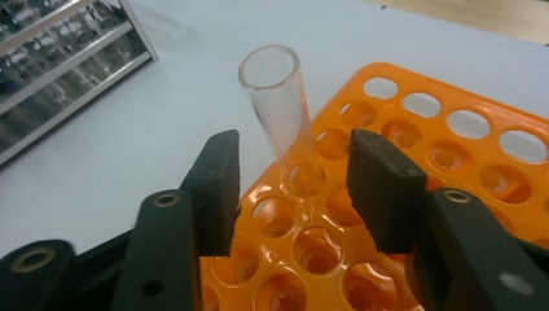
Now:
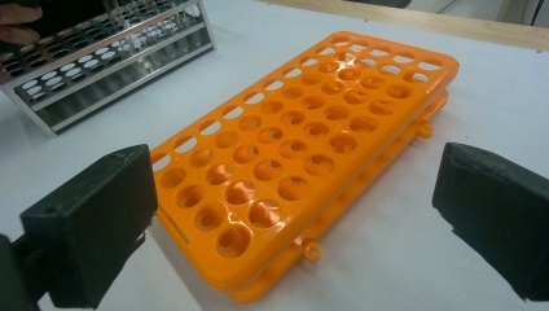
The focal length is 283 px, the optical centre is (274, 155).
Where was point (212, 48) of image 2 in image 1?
[152, 59]
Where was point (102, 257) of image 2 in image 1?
on the gripper
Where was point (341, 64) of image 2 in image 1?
hidden
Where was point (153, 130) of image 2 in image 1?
hidden
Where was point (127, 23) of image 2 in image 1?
out of view
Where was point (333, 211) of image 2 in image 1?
out of view
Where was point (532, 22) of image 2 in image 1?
out of view
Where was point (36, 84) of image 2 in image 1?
out of view
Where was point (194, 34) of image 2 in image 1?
[118, 41]
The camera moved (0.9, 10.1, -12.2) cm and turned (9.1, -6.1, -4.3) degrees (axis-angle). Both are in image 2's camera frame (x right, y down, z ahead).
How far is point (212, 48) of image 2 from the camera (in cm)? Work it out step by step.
In image 1: (152, 59)
Lens distortion: small
Corrected for the turn = (152, 59) rotated by (-9.1, 6.1, 4.3) degrees = (196, 102)
Shift in y = 102 - 48 = 54 px
Pixels from centre = 102 - 155 = -53 px
Depth = (focal length × move down - pixels from centre × move ahead) / shift = (283 × 10.1 - (-53) × (-12.2)) / 54 = (2858.3 - 646.6) / 54 = 2211.7 / 54 = 41.0 cm
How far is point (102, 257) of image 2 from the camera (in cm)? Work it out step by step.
In image 1: it moves with the camera, so can't triangulate
Depth by eye ≈ 6.5 cm
